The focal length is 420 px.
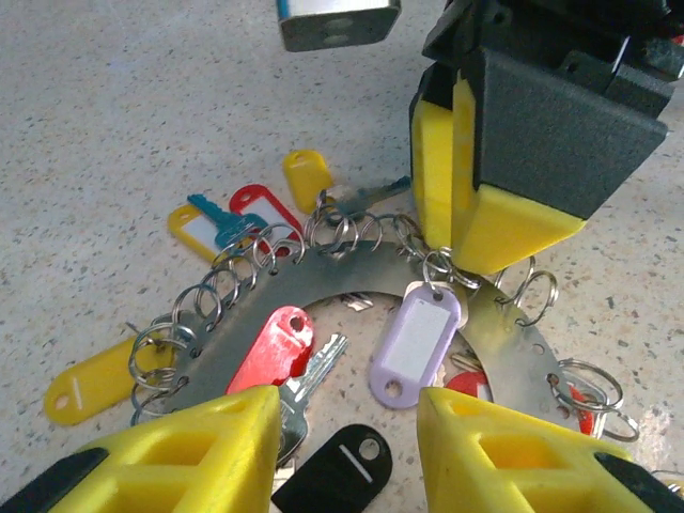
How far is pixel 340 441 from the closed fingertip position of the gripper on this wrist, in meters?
0.051

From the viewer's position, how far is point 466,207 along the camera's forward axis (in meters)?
0.127

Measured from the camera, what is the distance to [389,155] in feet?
0.745

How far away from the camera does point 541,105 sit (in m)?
0.112

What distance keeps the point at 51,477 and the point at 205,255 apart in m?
0.141

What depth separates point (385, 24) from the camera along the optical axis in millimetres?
147

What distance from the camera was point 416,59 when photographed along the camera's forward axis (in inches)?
11.21

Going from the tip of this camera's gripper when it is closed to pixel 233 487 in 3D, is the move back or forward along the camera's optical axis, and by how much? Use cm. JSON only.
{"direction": "back", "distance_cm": 3.2}

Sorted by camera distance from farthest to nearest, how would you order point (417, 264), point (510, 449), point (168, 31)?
point (168, 31), point (417, 264), point (510, 449)

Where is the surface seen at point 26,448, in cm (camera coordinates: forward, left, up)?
(14.7, 11.3, -6.9)

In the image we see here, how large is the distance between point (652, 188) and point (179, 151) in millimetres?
251

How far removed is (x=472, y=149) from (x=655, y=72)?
0.195ft

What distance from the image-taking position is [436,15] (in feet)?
1.052

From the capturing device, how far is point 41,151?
250mm

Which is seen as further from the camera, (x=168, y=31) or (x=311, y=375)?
(x=168, y=31)

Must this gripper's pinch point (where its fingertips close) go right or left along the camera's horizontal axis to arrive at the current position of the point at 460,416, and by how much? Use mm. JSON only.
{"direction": "right", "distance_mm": 20}

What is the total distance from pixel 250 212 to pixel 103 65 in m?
0.207

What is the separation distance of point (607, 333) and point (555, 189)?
0.252ft

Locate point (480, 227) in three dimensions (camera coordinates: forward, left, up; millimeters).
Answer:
(126, -42, 9)

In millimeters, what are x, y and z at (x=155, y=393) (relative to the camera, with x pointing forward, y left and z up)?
(154, 70, -51)

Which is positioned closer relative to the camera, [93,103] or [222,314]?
[222,314]

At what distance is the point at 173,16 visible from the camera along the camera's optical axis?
352 mm

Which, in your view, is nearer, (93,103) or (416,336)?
(416,336)

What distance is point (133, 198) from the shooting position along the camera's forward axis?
22.1cm

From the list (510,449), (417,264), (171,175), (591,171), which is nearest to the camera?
(510,449)

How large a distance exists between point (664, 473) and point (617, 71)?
123 millimetres

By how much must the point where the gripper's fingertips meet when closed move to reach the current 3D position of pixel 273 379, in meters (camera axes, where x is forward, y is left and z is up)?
(0.054, 0.026, -0.010)
